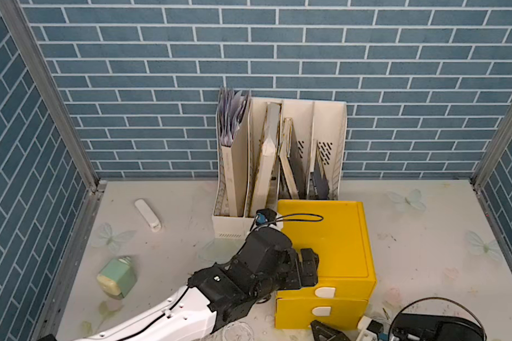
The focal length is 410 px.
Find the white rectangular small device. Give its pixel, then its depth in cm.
(154, 224), 109.5 cm
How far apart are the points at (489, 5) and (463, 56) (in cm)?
11.9
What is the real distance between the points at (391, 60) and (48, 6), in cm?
78.2
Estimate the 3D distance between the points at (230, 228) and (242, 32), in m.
0.474
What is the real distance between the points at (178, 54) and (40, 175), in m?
0.451
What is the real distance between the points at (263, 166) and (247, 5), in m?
0.349
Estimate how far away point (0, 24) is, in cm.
86.3
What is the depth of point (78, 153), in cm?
116.2
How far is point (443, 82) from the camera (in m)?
1.029
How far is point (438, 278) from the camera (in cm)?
102.6
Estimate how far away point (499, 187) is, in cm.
119.1
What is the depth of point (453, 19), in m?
0.904
